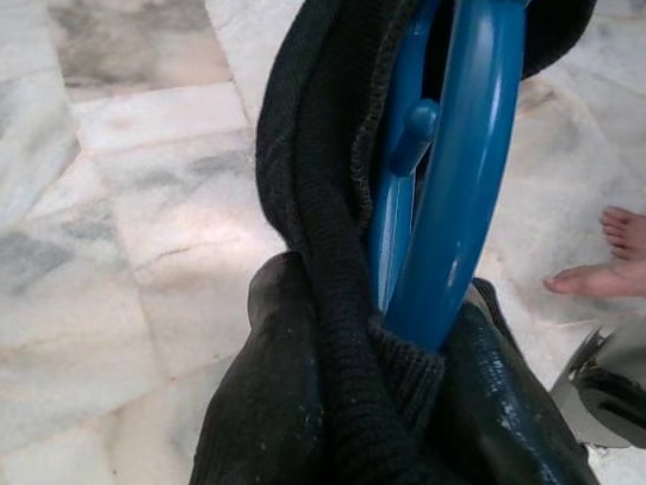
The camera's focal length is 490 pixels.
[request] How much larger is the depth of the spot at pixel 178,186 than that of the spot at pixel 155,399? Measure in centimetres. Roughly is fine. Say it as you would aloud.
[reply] thirteen centimetres
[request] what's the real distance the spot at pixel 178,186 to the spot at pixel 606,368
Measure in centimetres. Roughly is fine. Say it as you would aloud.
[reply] seventy-three centimetres
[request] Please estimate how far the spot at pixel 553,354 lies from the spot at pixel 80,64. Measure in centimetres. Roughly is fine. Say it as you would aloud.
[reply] one hundred four centimetres
